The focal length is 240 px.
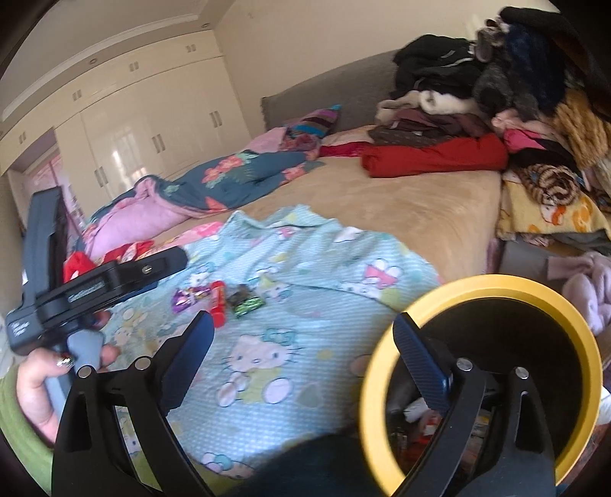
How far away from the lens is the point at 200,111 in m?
2.366

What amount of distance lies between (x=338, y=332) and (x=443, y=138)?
758 millimetres

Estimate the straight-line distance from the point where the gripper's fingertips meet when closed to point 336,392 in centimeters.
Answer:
14.8

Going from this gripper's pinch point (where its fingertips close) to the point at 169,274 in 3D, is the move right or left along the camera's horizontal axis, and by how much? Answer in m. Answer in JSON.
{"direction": "left", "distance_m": 0.098}

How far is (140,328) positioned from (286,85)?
2403 millimetres

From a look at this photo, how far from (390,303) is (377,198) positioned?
0.382m

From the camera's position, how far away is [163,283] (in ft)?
1.593

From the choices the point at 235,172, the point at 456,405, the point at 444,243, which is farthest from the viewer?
the point at 235,172

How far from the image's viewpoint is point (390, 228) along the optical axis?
0.436 m

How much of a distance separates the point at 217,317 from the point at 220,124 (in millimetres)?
3012

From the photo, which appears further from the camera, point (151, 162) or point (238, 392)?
point (151, 162)

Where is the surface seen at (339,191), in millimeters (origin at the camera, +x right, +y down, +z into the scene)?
(112, -189, 725)

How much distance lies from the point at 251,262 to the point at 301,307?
0.589 ft

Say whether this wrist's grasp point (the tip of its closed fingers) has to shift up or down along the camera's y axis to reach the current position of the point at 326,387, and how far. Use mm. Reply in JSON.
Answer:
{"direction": "down", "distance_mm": 110}

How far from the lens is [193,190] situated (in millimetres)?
1009

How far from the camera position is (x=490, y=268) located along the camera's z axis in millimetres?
605

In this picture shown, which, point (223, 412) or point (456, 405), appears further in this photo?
point (223, 412)

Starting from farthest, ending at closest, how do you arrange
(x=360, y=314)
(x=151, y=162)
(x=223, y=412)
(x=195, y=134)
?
(x=195, y=134), (x=151, y=162), (x=360, y=314), (x=223, y=412)

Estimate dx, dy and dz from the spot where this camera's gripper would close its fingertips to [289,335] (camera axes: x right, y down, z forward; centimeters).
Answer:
(-1.9, 6.8, 15.0)

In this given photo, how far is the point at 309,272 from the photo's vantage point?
1.200 feet

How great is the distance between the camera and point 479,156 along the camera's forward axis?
20.69 inches

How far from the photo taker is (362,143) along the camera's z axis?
114.4 cm

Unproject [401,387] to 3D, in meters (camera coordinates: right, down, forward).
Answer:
(0.098, 0.138, 0.193)

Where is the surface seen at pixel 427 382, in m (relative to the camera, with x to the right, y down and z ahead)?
(0.047, 0.050, 0.070)

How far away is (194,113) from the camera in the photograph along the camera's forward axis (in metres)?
2.324

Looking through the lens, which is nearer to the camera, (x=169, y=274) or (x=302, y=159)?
(x=169, y=274)

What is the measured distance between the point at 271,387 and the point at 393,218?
1.317 ft
